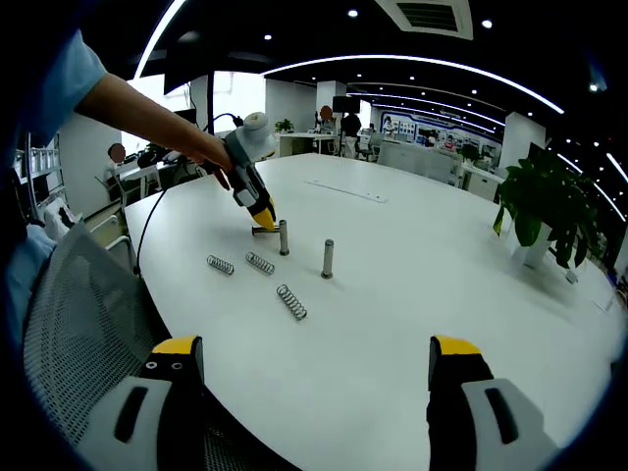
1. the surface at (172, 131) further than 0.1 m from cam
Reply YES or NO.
YES
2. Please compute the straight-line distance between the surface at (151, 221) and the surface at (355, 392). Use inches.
about 23.4 in
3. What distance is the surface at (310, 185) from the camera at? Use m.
about 0.665 m
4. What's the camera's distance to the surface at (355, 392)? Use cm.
about 15.5 cm
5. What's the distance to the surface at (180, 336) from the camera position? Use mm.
about 187 mm
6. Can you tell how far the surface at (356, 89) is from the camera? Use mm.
about 5169 mm
